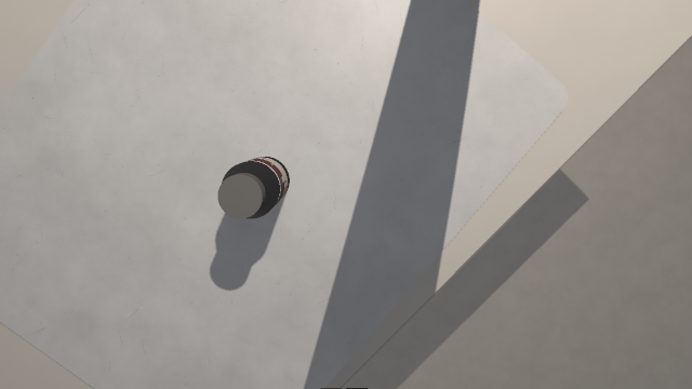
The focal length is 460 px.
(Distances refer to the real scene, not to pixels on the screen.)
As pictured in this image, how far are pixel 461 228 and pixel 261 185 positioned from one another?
0.194m

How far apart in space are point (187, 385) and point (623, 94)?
47.4 centimetres

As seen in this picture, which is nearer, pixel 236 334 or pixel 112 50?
pixel 112 50

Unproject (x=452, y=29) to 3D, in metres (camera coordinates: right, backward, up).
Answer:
(0.090, -0.393, 0.140)

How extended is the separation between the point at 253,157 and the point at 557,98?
0.882 ft

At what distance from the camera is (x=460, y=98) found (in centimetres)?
40.1

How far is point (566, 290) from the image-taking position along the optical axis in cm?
134.5

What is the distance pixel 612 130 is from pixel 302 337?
46.90 inches

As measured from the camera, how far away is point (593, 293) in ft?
4.417

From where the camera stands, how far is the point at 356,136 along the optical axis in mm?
406

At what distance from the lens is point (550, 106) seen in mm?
402

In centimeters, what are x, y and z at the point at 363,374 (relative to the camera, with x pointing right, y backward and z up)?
(5.3, -138.1, -53.5)

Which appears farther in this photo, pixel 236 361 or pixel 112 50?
pixel 236 361

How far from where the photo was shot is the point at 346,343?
0.433 meters

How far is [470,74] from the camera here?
399 mm

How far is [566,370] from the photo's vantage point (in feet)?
4.525

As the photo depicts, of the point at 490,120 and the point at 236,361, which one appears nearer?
the point at 490,120

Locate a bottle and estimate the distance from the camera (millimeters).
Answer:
[253,187], 310 millimeters
